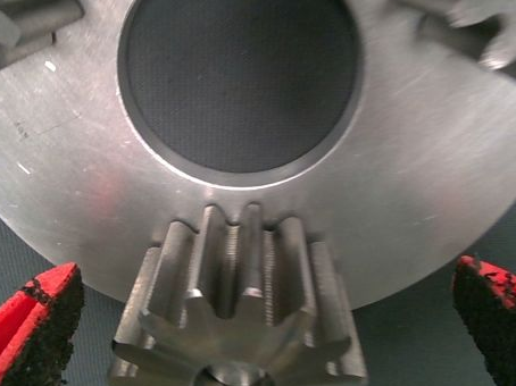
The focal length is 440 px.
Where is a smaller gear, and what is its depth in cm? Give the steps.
Location: (236, 342)
Endpoints: (122, 320), (351, 320)
Span in the image = 351 − 122 = 229 px
Actual span ≈ 4.5 cm
Depth = focal length × actual span ÷ span in the image = 440 × 4.5 ÷ 229 = 8.6 cm
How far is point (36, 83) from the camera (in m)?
0.090
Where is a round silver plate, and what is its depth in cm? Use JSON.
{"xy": [443, 141], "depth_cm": 9.3}
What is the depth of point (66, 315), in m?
0.088
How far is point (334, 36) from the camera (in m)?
0.089
